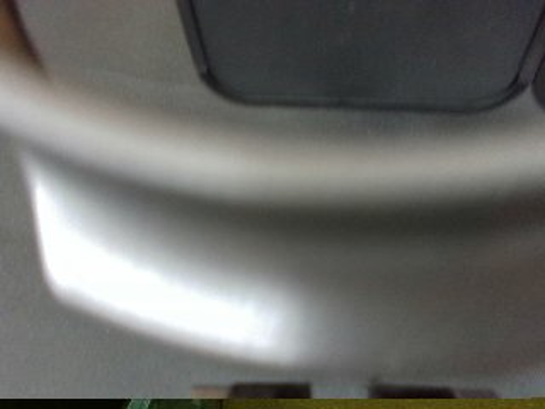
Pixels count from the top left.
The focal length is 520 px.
Input: Given point (33, 316) and point (309, 14), return the one closer to the camera.
Output: point (309, 14)
Input: What's the distance between point (34, 218) and point (11, 113)? I need it in centimeters. Number only.
Output: 9.2
Input: Guess how far point (428, 118) is from the lens. I need it in centimeters. Number only.
Output: 31.9
